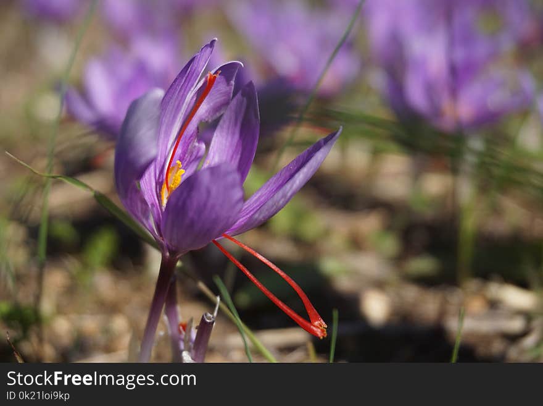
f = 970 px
Operator: Say which is nearer to the lens: the purple petal at (137, 152) or the green stem at (232, 317). Tell me briefly.
Robot: That's the purple petal.
Operator: From the viewpoint of this shot, is the green grass blade at (233, 311) under 10 cm away?
Robot: no
Operator: Measure the flower stem at (156, 306) to the purple petal at (137, 152), straight line. Tell me briefly.
Robot: About 4 cm, straight-line.
